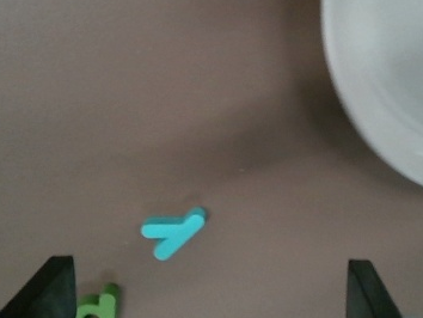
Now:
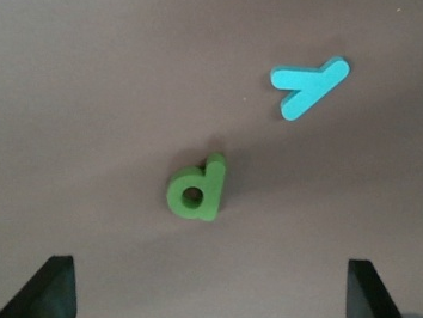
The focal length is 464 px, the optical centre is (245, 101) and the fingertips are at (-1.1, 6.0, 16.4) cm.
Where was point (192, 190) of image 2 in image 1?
[91, 316]
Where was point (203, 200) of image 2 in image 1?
out of view
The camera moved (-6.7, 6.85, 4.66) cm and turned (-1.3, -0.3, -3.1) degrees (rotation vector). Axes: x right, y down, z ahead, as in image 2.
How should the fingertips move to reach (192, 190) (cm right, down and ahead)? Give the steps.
Match in image 1: (91, 316)
Lens distortion: small
With the camera's turn undone = (91, 316) rotated by (1.3, 0.3, 3.1) degrees = (84, 295)
Disparity in x = 84 - 192 = -108 px
Pixels from centre = 84 - 245 = -161 px
Depth = (focal length * move right - pixels from centre * move ahead) / disparity = (464 * (-6.7) - (-161) * 4.66) / (-108) = (-3108.8 - (-750.26)) / (-108) = -2358.54 / (-108) = 21.8 cm
Right of the camera = (x - centre x) * depth / focal length = (192 - 245) * 21.8 / 464 = -2.5 cm
Down from the camera = (y - centre y) * depth / focal length = (190 - 101) * 21.8 / 464 = 4.2 cm
From the fingertips = (right, down, depth) - fingertips = (-2.5, 4.2, 21.8) - (-1.1, 6.0, 16.4) = (-1.4, -1.8, 5.4) cm
Between the fingers? no
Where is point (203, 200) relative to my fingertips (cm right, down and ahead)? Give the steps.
Match in image 1: out of view, so can't triangulate
Estimated depth ≈ 21.4 cm
Right of the camera = (x - centre x) * depth / focal length = (203 - 245) * 21.4 / 464 = -1.9 cm
Down from the camera = (y - centre y) * depth / focal length = (200 - 101) * 21.4 / 464 = 4.6 cm
From the fingertips = (right, down, depth) - fingertips = (-1.9, 4.6, 21.4) - (-1.1, 6.0, 16.4) = (-0.8, -1.4, 5.0) cm
Between the fingers? no
